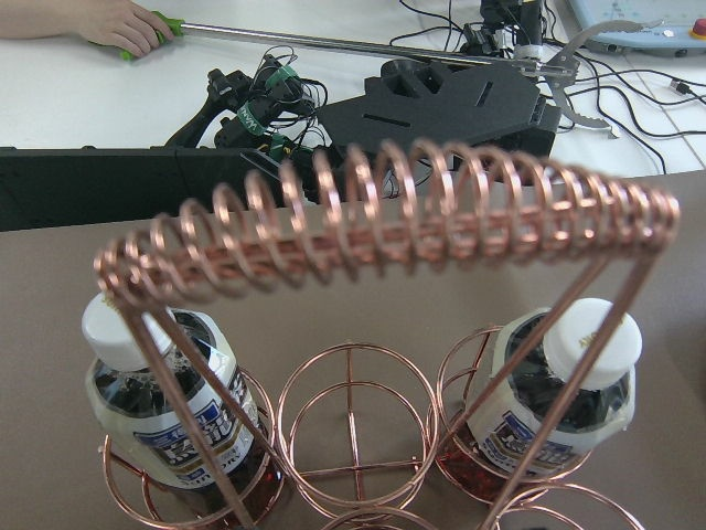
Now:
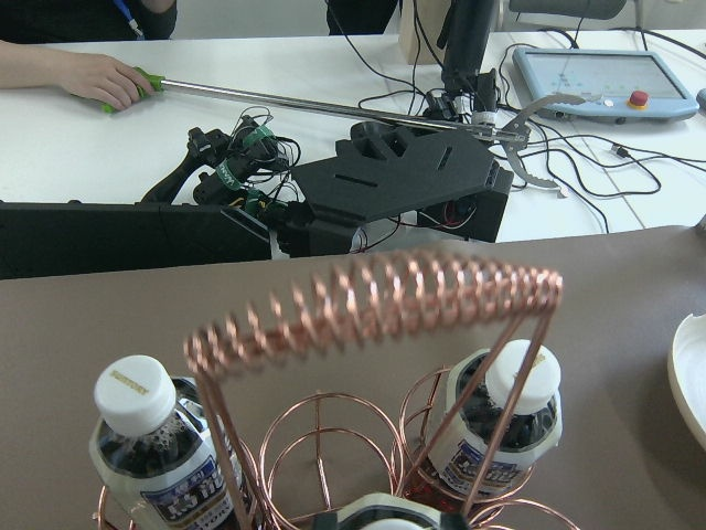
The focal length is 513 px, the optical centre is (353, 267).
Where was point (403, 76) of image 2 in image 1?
[438, 11]
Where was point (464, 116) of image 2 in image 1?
[506, 51]
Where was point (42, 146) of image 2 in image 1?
[62, 96]
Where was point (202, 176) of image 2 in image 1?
[223, 121]
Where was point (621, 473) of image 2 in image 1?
[682, 435]
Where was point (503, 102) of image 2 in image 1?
[549, 35]
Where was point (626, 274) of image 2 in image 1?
[689, 218]
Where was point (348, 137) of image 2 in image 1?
[378, 75]
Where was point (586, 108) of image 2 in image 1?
[642, 39]
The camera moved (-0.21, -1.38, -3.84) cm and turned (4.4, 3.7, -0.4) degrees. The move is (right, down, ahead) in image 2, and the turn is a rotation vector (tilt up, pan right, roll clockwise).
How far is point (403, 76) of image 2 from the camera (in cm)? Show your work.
In image 1: (438, 11)
Lens distortion: small
Corrected for the turn = (438, 11) rotated by (-4.4, -3.7, 0.4) degrees = (404, 61)
Disparity in y = 61 - 76 = -15 px
Pixels from centre = 61 - 267 = -206 px
Depth = (focal length * move down - pixels from centre * move ahead) / disparity = (513 * (-1.38) - (-206) * (-3.84)) / (-15) = (-707.94 - 791.04) / (-15) = -1498.98 / (-15) = 99.9 cm
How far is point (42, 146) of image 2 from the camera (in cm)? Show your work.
In image 1: (62, 96)
Lens distortion: small
Corrected for the turn = (62, 96) rotated by (-4.4, -3.7, 0.4) degrees = (25, 131)
Disparity in x = 25 - 42 = -17 px
Pixels from centre = 25 - 353 = -328 px
Depth = (focal length * move right - pixels from centre * move ahead) / disparity = (513 * (-0.21) - (-328) * (-3.84)) / (-17) = (-107.73 - 1259.52) / (-17) = -1367.25 / (-17) = 80.4 cm
